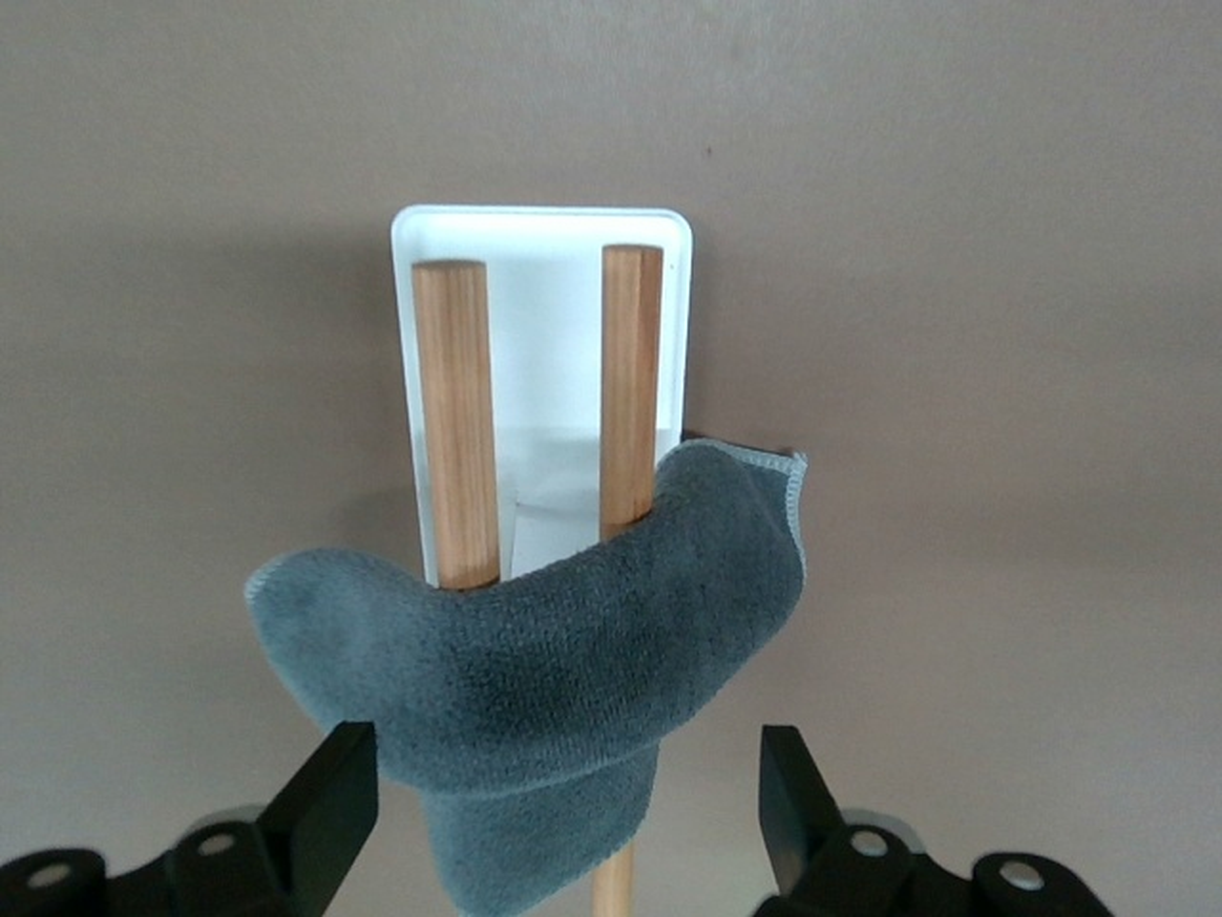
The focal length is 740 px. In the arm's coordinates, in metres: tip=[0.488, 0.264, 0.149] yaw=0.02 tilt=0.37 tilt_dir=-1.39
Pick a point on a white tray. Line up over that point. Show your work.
White tray: at (541, 253)
Going straight down, the gripper lands at: (569, 698)
Gap right in the image ~ -0.005 m
Gap up in the image ~ 0.080 m
Image right, in the arm's axes = (cos(yaw), sin(yaw)) = (cos(0.02), sin(0.02)) = (1.000, 0.020)
Image up, in the arm's axes = (-sin(yaw), cos(yaw)) = (-0.020, 1.000)
Move = gap right * image right + gap up * image up = -0.005 * (1.000, 0.020) + 0.080 * (-0.020, 1.000) = (-0.007, 0.080) m
New position = tip + move = (0.488, 0.264) + (-0.007, 0.080) = (0.481, 0.344) m
Length of the move = sqrt((-0.007)**2 + 0.080**2) = 0.080 m
Lined up to begin with (within 0.02 m)? 0.080 >= 0.02, so no
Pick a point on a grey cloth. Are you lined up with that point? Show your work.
Grey cloth: at (520, 698)
Going straight down, the gripper lands at: (569, 698)
Gap right in the image ~ -0.011 m
Gap up in the image ~ 0.003 m
Image right, in the arm's axes = (cos(yaw), sin(yaw)) = (cos(0.02), sin(0.02)) = (1.000, 0.020)
Image up, in the arm's axes = (-sin(yaw), cos(yaw)) = (-0.020, 1.000)
Move = gap right * image right + gap up * image up = -0.011 * (1.000, 0.020) + 0.003 * (-0.020, 1.000) = (-0.011, 0.003) m
New position = tip + move = (0.488, 0.264) + (-0.011, 0.003) = (0.477, 0.267) m
Length of the move = sqrt((-0.011)**2 + 0.003**2) = 0.011 m
Lined up (within 0.02 m)? 0.011 < 0.02, so yes
